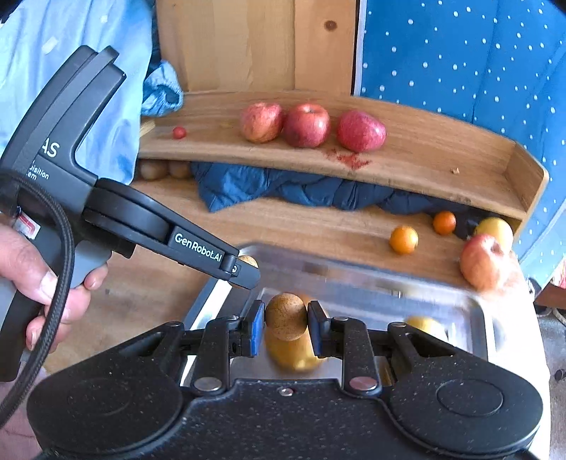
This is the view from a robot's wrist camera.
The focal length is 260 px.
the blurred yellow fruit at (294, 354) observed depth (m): 0.185
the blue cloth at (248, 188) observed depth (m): 0.368
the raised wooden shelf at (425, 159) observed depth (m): 0.340
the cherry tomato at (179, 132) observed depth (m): 0.393
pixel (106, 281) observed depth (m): 0.270
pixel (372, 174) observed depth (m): 0.309
